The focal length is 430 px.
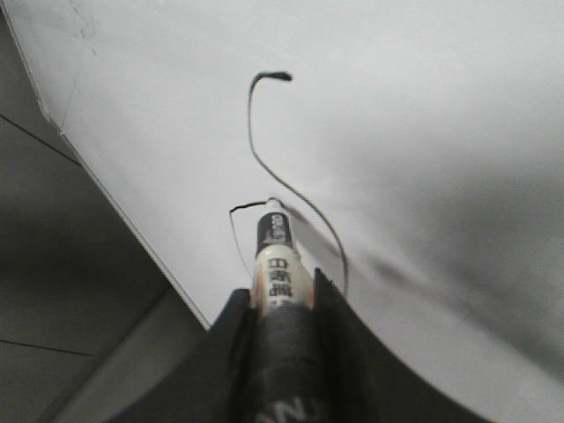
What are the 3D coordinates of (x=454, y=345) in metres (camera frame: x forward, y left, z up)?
(0.152, -0.061, -0.050)

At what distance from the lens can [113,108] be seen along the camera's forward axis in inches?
13.88

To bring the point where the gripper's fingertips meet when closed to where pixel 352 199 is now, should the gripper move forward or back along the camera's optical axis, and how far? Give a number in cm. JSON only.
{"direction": "forward", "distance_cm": 4.3}

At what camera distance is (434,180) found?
125 mm

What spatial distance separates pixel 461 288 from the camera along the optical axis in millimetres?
137

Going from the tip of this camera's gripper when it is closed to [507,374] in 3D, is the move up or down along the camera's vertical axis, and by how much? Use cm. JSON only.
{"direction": "down", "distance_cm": 2.2}

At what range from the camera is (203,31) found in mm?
189

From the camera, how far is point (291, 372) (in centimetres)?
7.3

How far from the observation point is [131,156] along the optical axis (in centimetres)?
37.4

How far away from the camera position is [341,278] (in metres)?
0.191

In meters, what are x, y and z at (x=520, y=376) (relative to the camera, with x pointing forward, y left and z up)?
(0.134, -0.074, -0.054)

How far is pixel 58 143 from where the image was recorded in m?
0.803

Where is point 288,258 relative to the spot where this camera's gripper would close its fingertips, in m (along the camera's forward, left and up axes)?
(0.019, 0.000, 0.014)

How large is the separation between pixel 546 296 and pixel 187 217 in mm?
254

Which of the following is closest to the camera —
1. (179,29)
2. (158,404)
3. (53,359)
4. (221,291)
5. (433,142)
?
(158,404)

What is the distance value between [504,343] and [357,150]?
7.4 cm

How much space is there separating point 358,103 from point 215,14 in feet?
0.256

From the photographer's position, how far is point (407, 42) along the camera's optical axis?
0.112 metres

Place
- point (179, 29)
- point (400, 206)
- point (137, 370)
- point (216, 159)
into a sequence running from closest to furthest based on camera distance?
point (400, 206) < point (179, 29) < point (216, 159) < point (137, 370)

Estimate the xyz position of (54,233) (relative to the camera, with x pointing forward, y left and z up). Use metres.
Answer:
(0.909, 0.468, -0.068)

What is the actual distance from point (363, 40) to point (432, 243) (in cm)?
6.5

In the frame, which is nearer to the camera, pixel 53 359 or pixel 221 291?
pixel 221 291

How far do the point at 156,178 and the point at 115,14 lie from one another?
0.417 feet

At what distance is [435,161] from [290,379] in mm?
76

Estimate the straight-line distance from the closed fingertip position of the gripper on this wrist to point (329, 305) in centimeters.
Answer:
2.3

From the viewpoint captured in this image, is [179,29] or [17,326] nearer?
[179,29]
